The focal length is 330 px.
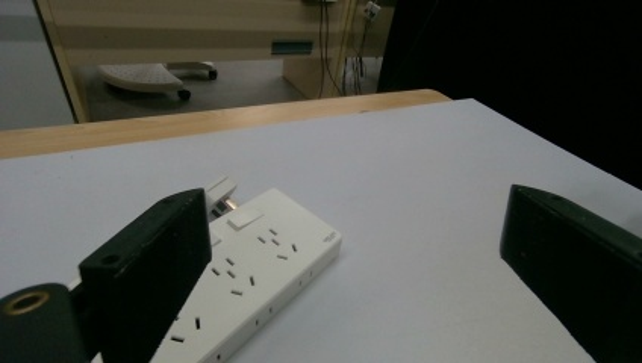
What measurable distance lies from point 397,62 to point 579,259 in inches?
60.63

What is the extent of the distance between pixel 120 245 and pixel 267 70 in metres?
2.338

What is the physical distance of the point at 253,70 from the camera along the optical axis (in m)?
2.230

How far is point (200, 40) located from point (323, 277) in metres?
1.325

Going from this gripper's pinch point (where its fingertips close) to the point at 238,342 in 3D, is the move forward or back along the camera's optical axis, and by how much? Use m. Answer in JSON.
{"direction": "forward", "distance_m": 0.099}

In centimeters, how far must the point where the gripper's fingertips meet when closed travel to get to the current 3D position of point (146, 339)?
7.0

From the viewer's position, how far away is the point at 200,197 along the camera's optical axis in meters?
0.090

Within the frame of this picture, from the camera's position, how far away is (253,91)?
1.961 metres

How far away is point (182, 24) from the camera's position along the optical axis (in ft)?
4.115

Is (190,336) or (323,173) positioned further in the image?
(323,173)

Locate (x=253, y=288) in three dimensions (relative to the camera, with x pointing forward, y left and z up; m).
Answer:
(0.227, 0.047, -0.074)

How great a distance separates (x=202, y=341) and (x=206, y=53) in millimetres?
1386

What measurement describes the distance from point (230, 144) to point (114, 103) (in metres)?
1.551

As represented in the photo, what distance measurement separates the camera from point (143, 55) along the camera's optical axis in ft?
4.134

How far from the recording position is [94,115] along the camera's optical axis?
150.1 centimetres

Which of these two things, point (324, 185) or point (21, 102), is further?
point (21, 102)

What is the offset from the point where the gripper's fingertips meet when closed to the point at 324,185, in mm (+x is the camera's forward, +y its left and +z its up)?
(256, 6, 3)

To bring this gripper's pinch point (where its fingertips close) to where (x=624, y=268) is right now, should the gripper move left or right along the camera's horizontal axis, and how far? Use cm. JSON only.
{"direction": "right", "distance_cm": 4.7}

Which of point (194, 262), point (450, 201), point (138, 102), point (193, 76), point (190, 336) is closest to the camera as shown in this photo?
point (194, 262)

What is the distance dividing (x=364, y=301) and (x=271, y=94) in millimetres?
1836

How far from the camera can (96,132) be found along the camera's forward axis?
413mm

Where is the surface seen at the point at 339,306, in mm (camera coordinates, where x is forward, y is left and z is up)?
(255, -14, -97)

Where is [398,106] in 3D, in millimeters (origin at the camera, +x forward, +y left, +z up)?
(627, -148, 143)

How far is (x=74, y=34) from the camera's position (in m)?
1.126

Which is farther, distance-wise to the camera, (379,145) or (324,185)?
(379,145)

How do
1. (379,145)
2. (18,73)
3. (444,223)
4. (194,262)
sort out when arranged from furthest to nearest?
(18,73) > (379,145) > (444,223) > (194,262)

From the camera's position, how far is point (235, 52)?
141.3 cm
